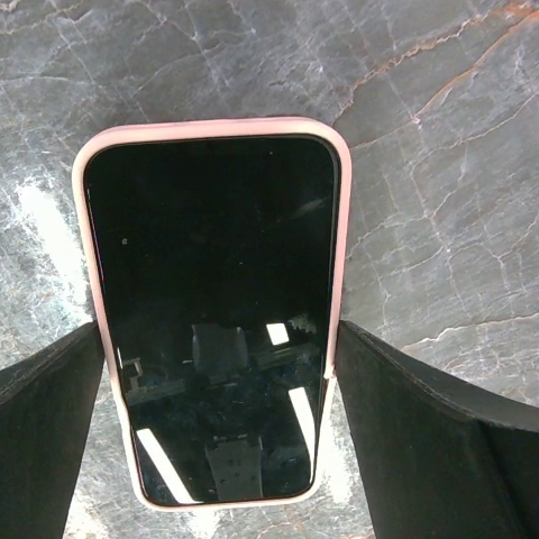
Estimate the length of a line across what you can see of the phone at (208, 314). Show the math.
True size ≈ 7.8 cm
Edge pixels: (97, 320), (340, 308)
Size in pixels = √((340 - 97)² + (320 - 308)²) = 243 px
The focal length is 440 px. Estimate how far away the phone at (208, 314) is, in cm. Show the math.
Distance from the camera = focal length × true size / size in pixels = 440 × 7.8 / 243 = 14.1 cm
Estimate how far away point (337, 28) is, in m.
0.113
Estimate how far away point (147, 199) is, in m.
0.122
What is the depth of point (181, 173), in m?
0.119
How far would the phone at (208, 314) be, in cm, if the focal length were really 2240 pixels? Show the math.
Distance from the camera = focal length × true size / size in pixels = 2240 × 7.8 / 243 = 71.9 cm
